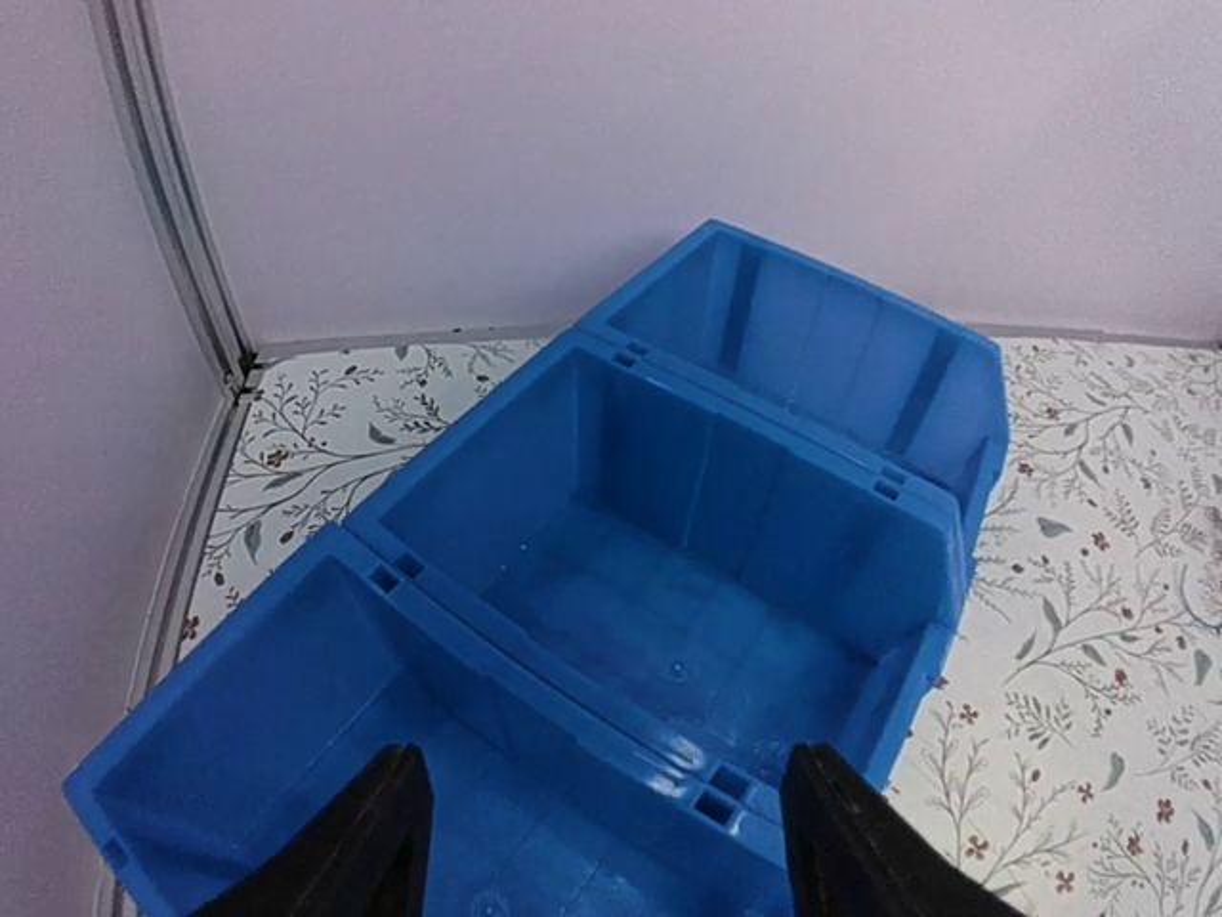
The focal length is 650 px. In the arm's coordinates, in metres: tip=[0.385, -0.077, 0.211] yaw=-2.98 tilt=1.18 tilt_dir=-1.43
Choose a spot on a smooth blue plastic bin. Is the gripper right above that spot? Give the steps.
Smooth blue plastic bin: at (766, 325)
Spot straight below the gripper: (580, 878)
Error right in the image ≈ 0.114 m
Error up in the image ≈ 0.321 m
Image right, in the arm's axes = (cos(yaw), sin(yaw)) = (cos(-2.98), sin(-2.98)) = (-0.987, -0.161)
Image up, in the arm's axes = (-sin(yaw), cos(yaw)) = (0.161, -0.987)
Move = error right × image right + error up × image up = 0.114 × (-0.987, -0.161) + 0.321 × (0.161, -0.987) = (-0.061, -0.335) m
New position = tip + move = (0.385, -0.077) + (-0.061, -0.335) = (0.324, -0.412) m
Distance to move = √((-0.061)² + (-0.335)²) = 0.341 m
Lined up (within 0.02 m)? 0.341 ≥ 0.02, so no
